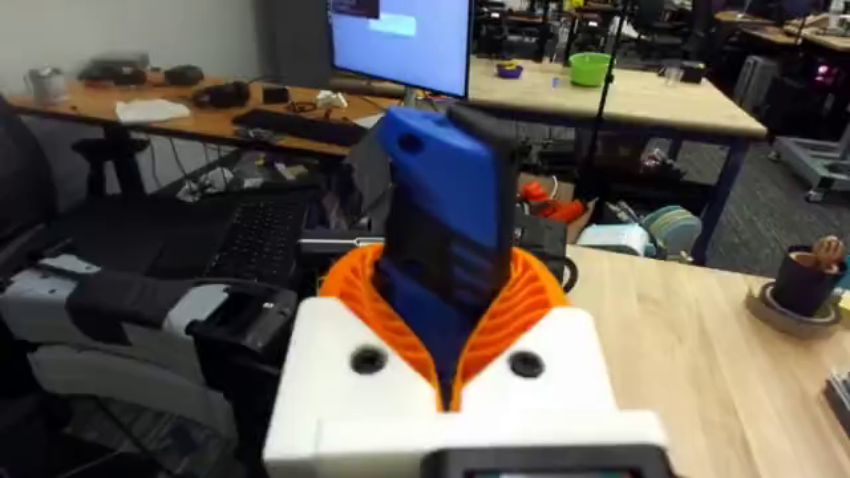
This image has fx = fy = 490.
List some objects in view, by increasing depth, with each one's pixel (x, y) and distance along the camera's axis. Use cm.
black plant pot: [802, 290]; 75.1 cm
black keyboard: [259, 243]; 84.3 cm
computer monitor: [425, 44]; 158.9 cm
black keyboard: [319, 130]; 173.4 cm
white paper: [137, 110]; 179.1 cm
metal mug: [47, 85]; 179.6 cm
green bowl: [586, 69]; 280.7 cm
black office chair: [658, 37]; 649.7 cm

